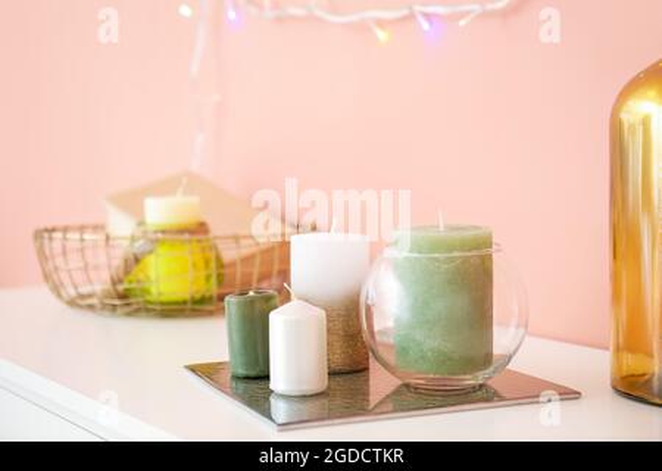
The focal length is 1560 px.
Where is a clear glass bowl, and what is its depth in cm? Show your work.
Location: (443, 317)
Edges: (361, 314), (527, 318)
Span in the image = √((527 − 361)² + (318 − 314)²) = 166 px
Real span ≈ 14.0 cm
Depth = focal length × real span / span in the image = 1560 × 14.0 / 166 = 131.6 cm
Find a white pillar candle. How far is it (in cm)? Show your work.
Location: (334, 290)
Edges: (321, 233), (350, 371)
Span in the image = √((350 − 321)² + (371 − 233)²) = 141 px
Real span ≈ 12.9 cm
Depth = focal length × real span / span in the image = 1560 × 12.9 / 141 = 142.7 cm
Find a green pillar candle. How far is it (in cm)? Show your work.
Location: (445, 299)
Edges: (443, 374), (446, 225)
Span in the image = √((446 − 443)² + (374 − 225)²) = 149 px
Real span ≈ 12.4 cm
Depth = focal length × real span / span in the image = 1560 × 12.4 / 149 = 129.8 cm
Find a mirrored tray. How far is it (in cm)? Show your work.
Location: (371, 398)
Edges: (191, 371), (580, 395)
Span in the image = √((580 − 191)² + (395 − 371)²) = 390 px
Real span ≈ 32.6 cm
Depth = focal length × real span / span in the image = 1560 × 32.6 / 390 = 130.4 cm
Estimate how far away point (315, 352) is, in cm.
132.8
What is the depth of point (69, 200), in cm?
247.3
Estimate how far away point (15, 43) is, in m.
2.509
